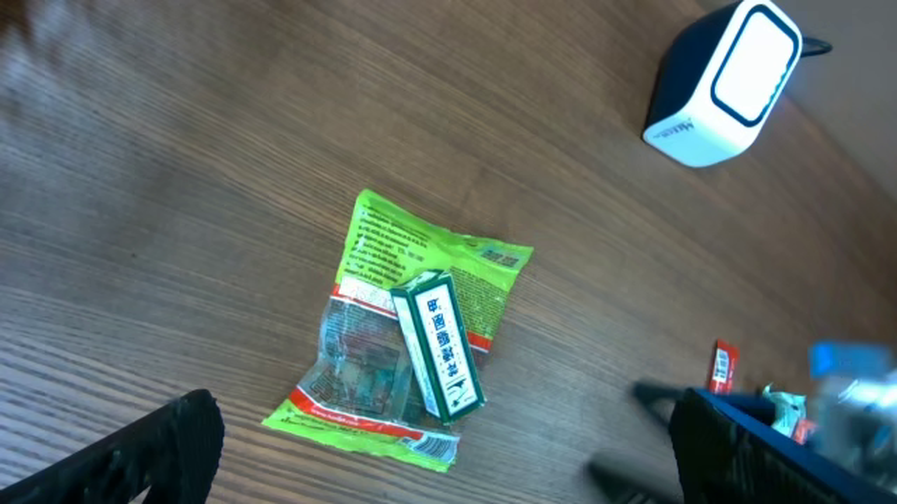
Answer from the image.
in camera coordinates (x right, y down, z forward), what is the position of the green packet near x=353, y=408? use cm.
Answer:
[-5.9, 9.6, 28.2]
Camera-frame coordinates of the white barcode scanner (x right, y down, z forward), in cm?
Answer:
[23.5, -16.4, 37.2]
